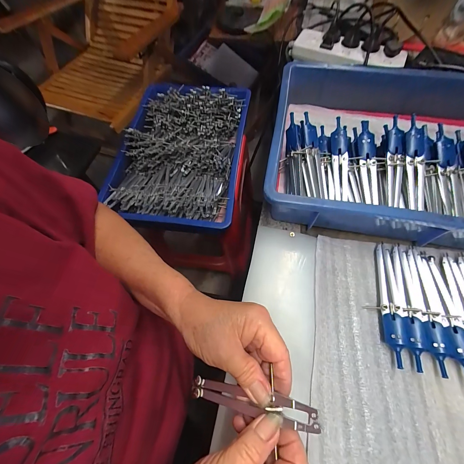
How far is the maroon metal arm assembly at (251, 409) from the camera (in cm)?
19.9
